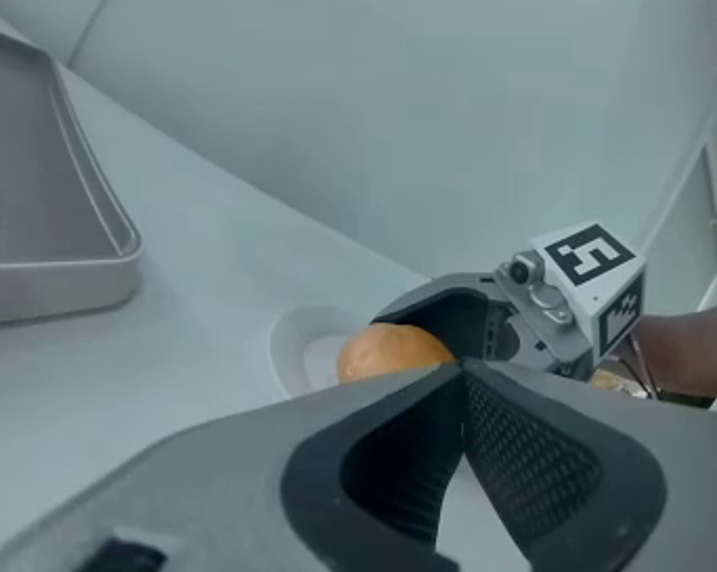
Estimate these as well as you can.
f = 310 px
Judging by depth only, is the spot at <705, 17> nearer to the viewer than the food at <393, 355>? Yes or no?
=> no
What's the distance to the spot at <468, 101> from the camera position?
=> Somewhere near 58.9 cm.
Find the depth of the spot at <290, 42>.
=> It's 46.5 cm away.
